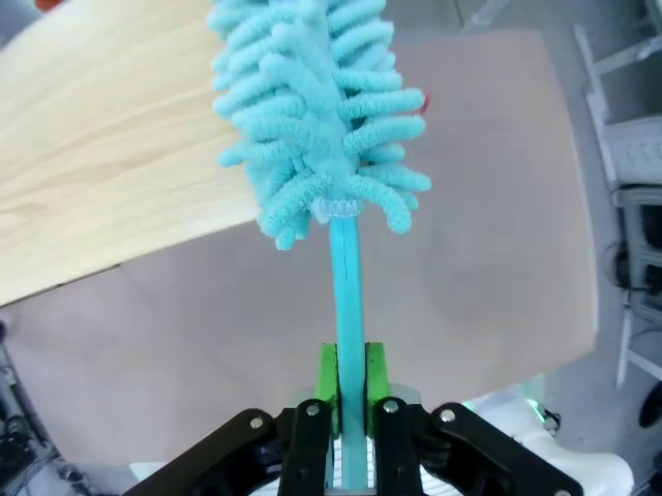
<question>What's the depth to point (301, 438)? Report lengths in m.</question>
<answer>approx. 0.093 m</answer>
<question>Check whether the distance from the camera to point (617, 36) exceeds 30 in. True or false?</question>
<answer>true</answer>
